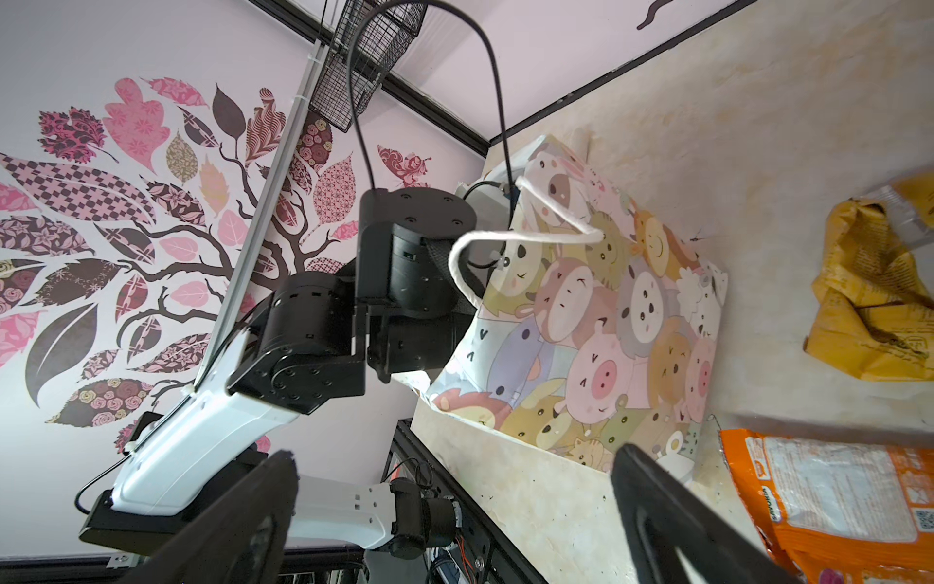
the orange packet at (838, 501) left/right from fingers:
right 25.8 centimetres
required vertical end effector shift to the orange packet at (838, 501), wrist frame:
down 13.5 centimetres
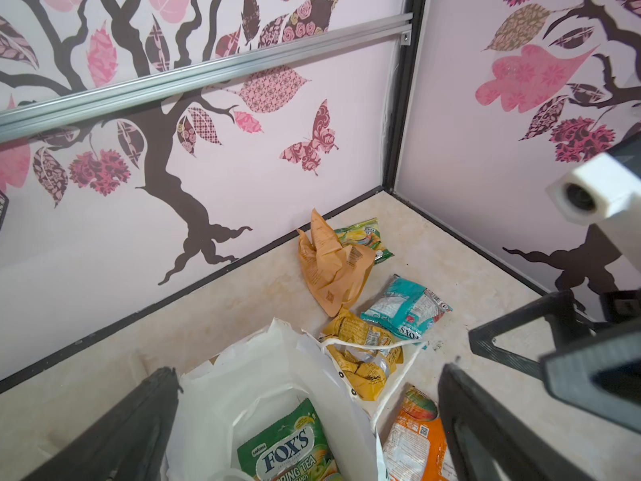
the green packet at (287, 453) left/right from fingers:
left 2.2 centimetres
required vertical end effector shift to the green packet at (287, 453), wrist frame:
down 37.8 centimetres
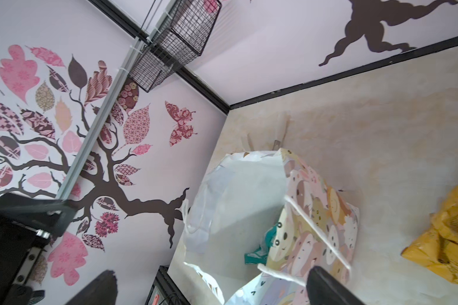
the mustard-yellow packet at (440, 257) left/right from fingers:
right 29.9 centimetres
